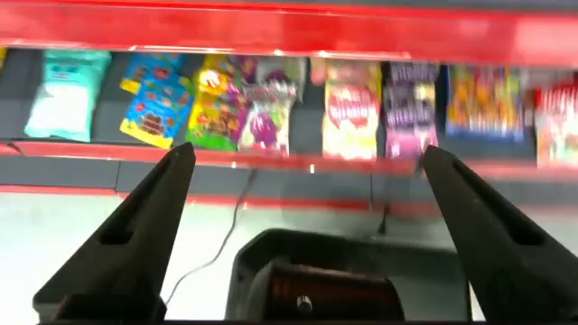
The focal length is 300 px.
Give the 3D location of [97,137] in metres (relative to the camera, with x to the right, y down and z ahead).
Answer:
(-0.382, -0.060, 0.597)

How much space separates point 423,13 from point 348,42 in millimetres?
55

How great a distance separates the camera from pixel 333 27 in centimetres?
22.0

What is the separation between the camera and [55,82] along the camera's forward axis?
1.939ft

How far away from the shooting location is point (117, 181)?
3.194 feet

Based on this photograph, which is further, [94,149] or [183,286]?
[183,286]

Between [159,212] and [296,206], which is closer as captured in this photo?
[159,212]

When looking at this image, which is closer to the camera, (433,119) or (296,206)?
(433,119)

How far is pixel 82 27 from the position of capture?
233 millimetres

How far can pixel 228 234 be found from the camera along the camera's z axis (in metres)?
1.05

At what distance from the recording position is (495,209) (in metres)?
0.10

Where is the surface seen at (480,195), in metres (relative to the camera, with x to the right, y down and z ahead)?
(0.065, 0.009, 0.101)

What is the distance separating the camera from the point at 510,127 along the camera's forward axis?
60.0cm

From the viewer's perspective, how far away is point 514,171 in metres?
0.63

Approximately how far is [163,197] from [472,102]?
670mm

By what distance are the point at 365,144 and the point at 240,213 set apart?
0.59 m

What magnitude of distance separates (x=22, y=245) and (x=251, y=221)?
74.2 centimetres

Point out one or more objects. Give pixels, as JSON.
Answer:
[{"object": "rounded black housing", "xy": [315, 276]}]
